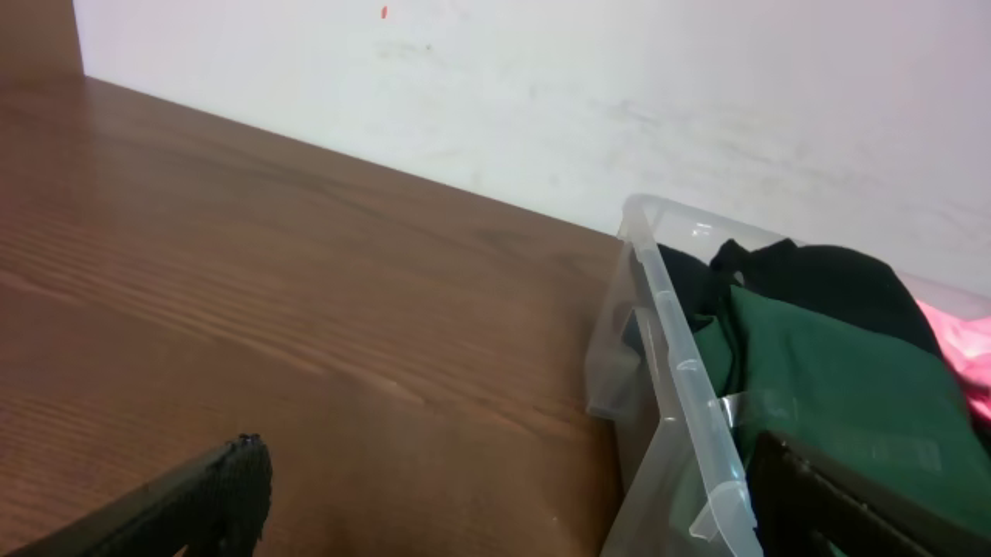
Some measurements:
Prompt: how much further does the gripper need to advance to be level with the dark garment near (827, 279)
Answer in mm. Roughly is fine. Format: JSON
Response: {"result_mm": 207}

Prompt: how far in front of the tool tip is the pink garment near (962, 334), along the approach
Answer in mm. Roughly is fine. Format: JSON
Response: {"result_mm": 229}

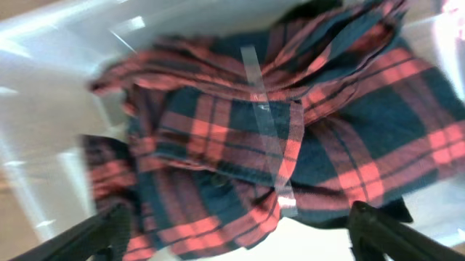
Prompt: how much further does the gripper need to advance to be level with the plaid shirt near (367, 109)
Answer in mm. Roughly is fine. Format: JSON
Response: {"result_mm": 107}

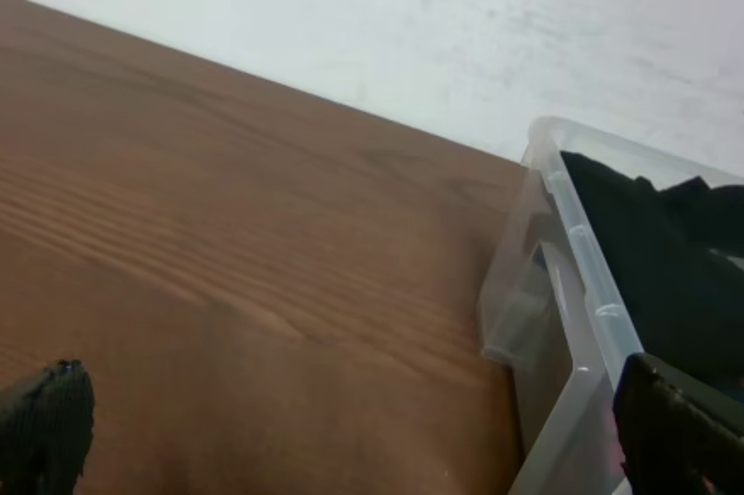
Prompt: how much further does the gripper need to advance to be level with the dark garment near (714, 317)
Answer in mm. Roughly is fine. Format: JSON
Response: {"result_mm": 106}

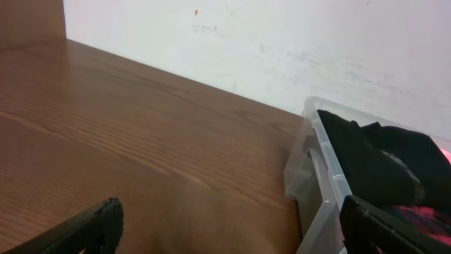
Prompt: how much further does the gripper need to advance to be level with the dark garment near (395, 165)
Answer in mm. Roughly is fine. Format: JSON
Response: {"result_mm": 137}

